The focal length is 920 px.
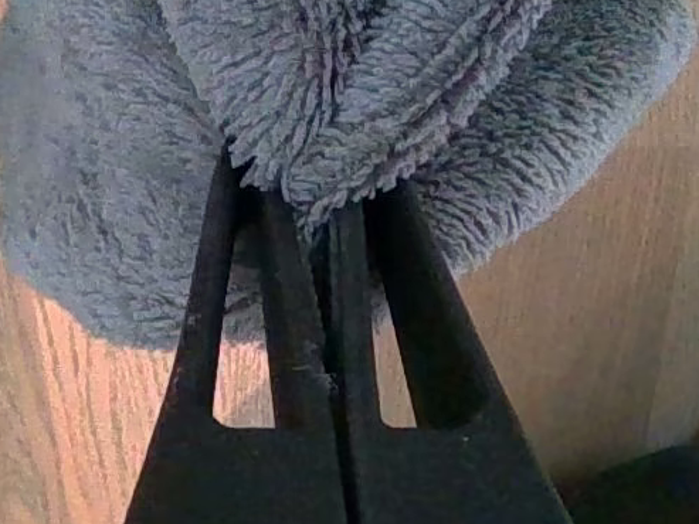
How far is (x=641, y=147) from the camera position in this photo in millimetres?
489

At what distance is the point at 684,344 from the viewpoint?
54.7 centimetres

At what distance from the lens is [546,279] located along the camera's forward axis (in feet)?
1.696

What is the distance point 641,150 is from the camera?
0.490 meters

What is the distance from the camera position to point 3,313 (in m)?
0.490

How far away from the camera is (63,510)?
0.557m

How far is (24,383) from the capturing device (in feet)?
1.680

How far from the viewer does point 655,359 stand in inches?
21.57

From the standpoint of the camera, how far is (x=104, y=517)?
0.566 metres
